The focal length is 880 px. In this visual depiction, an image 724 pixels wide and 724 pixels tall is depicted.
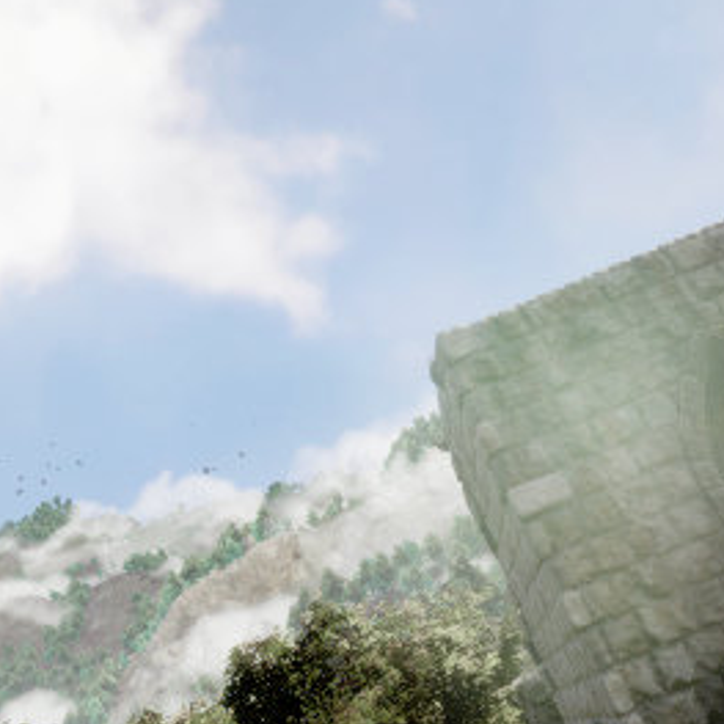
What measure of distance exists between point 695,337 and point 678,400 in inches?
32.9

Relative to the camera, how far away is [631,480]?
10512 millimetres

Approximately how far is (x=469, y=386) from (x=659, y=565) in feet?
9.39

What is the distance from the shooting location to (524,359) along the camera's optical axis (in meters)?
11.2

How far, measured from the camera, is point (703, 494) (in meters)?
10.4

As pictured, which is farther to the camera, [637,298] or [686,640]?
[637,298]

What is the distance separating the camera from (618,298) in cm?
1135

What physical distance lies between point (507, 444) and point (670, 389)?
6.69 feet

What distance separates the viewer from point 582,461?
1065 centimetres

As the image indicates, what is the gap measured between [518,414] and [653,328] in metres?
2.01

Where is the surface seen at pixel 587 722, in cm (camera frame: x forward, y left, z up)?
(1244, -293, -468)

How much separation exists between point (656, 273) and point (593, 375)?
1.64 m

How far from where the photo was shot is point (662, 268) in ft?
37.6

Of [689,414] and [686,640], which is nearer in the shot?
[686,640]

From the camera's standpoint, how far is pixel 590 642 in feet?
32.7

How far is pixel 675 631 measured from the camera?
9.90 metres

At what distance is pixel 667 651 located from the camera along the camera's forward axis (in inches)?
387

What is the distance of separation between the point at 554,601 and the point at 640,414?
2.42 meters

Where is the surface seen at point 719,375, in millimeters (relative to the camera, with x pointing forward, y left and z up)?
(14516, -5627, -138)

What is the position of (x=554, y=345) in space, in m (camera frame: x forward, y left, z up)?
(11.20, -2.37, 0.26)
